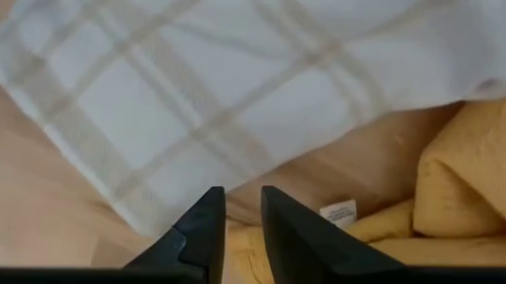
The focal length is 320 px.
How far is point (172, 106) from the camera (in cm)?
16.0
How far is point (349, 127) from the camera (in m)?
0.163
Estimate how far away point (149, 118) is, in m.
0.164
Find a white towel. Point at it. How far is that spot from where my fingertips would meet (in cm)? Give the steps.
Where the fingertips would meet: pixel (246, 198), depth ≈ 10.9 cm
White towel: pixel (227, 76), depth ≈ 15.5 cm
Forward = object depth − fingertip depth = 15.5 − 10.9 = 4.6 cm
Right of the fingertips ≈ -0.4 cm
Down from the fingertips ≈ -5.1 cm
Straight-line distance = √(forward² + right² + down²) = √(4.6² + (-0.4)² + (-5.1)²) = 6.9 cm
